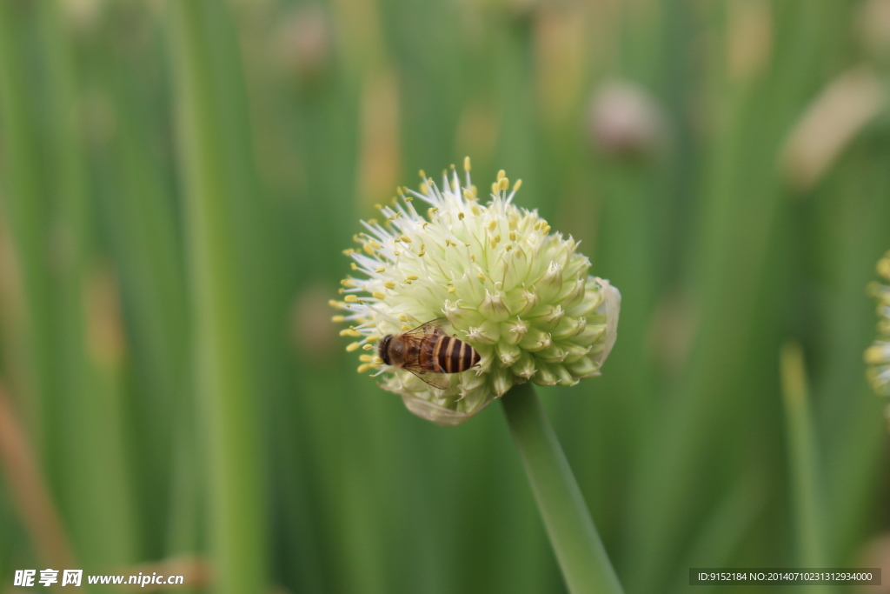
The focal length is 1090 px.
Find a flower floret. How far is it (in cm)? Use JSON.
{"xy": [476, 293], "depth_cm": 12.4}
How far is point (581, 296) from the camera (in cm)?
12.4
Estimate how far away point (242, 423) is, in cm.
16.1
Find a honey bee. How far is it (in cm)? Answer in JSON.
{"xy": [428, 353], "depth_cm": 12.6}
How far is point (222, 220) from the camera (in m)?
0.158
